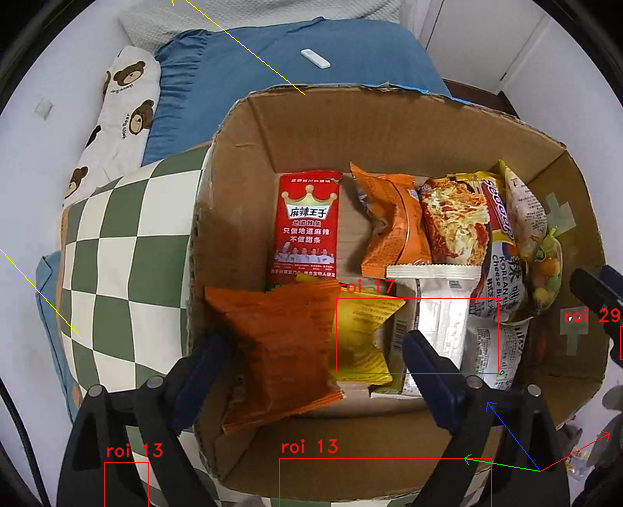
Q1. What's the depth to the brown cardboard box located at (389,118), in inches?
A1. The brown cardboard box located at (389,118) sits about 5.9 inches away.

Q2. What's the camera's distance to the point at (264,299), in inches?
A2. That's 4.9 inches.

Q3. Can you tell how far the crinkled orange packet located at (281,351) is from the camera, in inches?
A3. About 4.3 inches from the camera.

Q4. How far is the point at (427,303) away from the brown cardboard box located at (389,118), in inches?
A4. 5.5 inches

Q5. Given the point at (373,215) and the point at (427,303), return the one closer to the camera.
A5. The nearer one is the point at (427,303).

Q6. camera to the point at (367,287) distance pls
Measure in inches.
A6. It's about 7.9 inches away.

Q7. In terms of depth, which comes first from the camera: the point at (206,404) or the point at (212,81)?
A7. The point at (206,404).

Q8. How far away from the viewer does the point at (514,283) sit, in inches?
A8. 6.2 inches.

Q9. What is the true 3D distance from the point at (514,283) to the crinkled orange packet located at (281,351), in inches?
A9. I get 8.1 inches.

